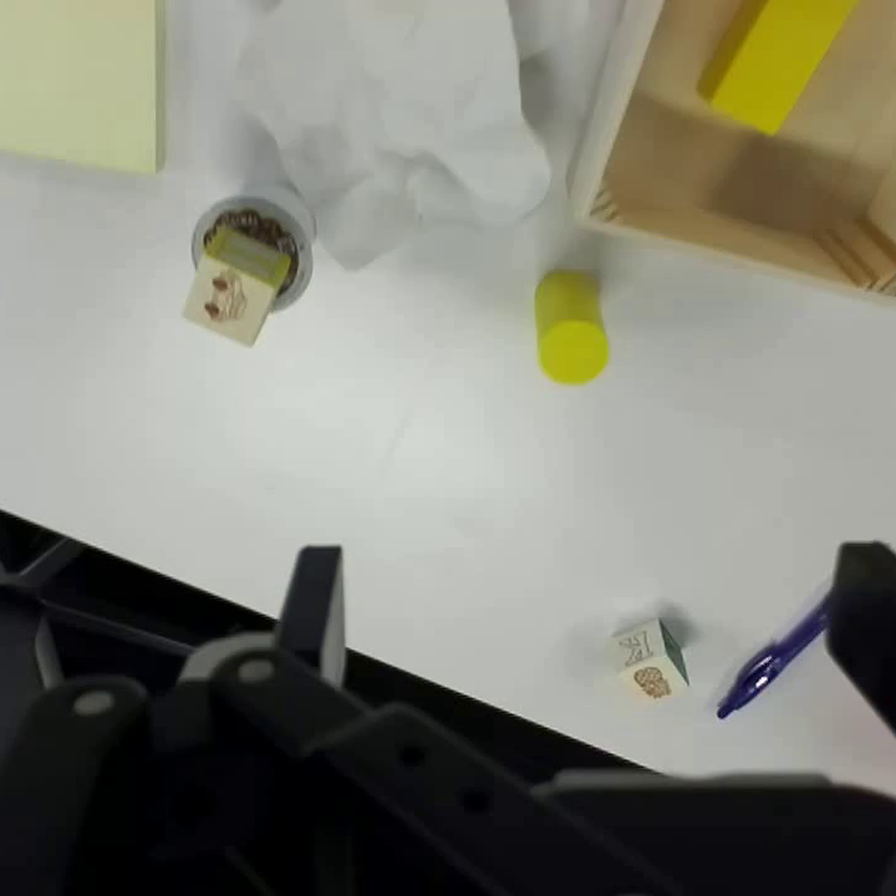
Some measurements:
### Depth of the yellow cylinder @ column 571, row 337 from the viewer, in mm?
It's 374 mm away.

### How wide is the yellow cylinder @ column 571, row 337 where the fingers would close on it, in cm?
About 2.6 cm across.

